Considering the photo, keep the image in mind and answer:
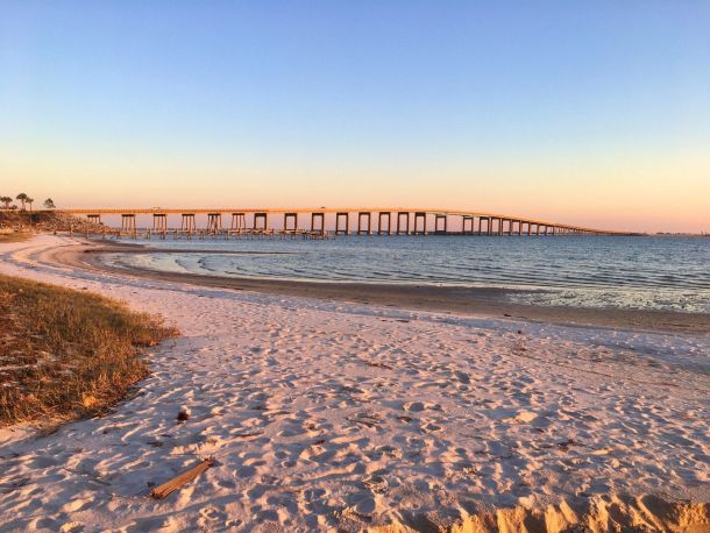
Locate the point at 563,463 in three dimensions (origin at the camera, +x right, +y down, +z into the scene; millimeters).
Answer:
(2011, 1899, 4801)

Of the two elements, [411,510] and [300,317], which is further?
[300,317]

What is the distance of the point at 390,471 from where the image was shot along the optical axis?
4527 millimetres

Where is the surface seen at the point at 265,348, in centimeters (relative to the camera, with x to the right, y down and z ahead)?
(-169, 156, 948)

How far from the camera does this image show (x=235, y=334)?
10.8 metres

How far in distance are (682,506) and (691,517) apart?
0.30 ft

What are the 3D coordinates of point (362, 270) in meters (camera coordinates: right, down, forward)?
(0.54, 0.29, 35.34)

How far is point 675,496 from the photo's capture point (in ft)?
14.1

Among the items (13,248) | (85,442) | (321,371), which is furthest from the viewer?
(13,248)

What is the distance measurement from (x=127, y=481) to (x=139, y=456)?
45cm

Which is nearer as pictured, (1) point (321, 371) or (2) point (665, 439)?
(2) point (665, 439)

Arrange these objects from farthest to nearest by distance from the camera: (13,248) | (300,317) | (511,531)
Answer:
(13,248) > (300,317) > (511,531)

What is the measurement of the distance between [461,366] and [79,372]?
5.83 metres

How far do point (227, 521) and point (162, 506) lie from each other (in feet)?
1.85

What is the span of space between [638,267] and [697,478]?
4326cm

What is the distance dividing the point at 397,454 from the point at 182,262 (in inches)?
1553

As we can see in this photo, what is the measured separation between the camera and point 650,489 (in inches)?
173

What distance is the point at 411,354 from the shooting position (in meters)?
9.29

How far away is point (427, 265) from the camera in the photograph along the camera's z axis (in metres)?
40.3

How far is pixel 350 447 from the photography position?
503 centimetres

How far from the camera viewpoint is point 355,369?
26.5 feet

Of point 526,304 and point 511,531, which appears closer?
point 511,531

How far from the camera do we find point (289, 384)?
7113mm
